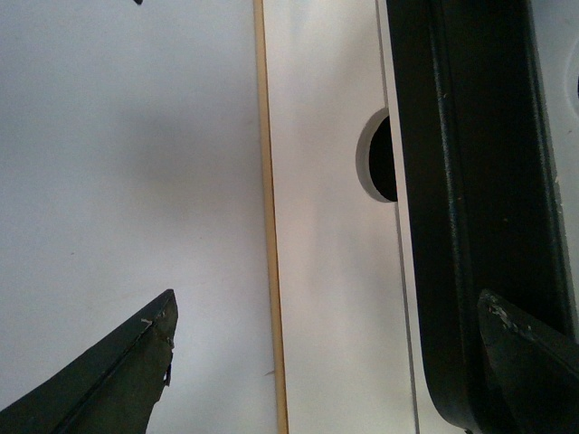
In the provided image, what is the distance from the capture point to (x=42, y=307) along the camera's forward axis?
170 millimetres

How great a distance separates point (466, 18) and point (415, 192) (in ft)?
0.15

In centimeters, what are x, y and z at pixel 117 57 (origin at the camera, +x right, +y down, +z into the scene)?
(-9.6, -9.2, 19.9)

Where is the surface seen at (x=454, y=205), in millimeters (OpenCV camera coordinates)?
(40, -4, 88)

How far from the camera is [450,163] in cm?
8.8

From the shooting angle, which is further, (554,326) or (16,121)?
(16,121)

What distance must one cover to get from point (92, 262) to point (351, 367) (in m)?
0.14

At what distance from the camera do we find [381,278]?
0.14m

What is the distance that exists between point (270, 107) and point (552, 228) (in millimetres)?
174

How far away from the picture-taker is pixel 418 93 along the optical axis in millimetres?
95

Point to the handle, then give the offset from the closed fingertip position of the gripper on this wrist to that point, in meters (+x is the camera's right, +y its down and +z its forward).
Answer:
[471, 181], offset (0.037, -0.032, -0.012)

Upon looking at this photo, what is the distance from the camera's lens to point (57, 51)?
185 mm

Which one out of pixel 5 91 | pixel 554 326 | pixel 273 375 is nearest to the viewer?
pixel 554 326

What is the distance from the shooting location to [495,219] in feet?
0.29

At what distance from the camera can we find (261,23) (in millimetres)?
241

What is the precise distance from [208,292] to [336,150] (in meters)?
0.11

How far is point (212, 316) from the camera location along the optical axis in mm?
211

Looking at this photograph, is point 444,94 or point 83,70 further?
point 83,70
